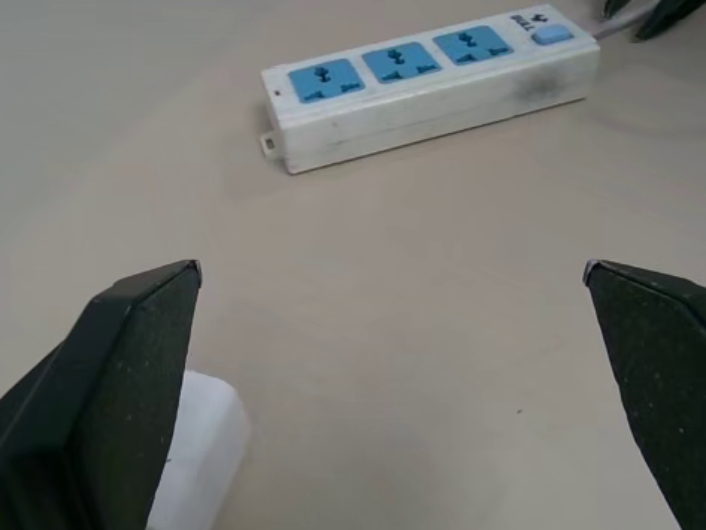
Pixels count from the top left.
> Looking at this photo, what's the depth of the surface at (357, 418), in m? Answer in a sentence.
The surface at (357, 418) lies at roughly 0.217 m from the camera.
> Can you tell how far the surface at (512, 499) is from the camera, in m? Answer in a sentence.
Measured from the camera, the surface at (512, 499) is 0.191 m away.
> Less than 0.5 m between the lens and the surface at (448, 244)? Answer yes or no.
yes
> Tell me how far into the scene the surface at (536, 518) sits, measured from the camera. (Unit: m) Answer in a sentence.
The depth of the surface at (536, 518) is 0.185 m.
